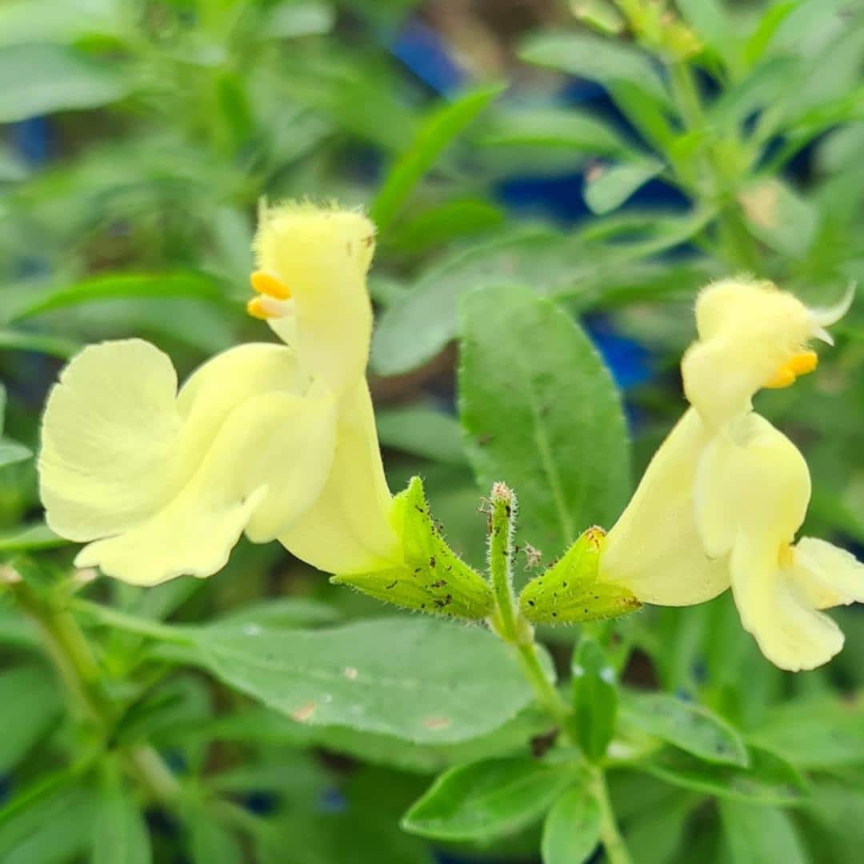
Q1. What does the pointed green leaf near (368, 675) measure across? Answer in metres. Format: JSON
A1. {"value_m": 0.007}

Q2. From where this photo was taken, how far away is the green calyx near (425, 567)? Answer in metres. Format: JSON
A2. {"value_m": 0.102}

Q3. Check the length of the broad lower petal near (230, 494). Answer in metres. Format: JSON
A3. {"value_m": 0.015}

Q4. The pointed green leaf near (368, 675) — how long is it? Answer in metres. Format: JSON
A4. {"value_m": 0.025}

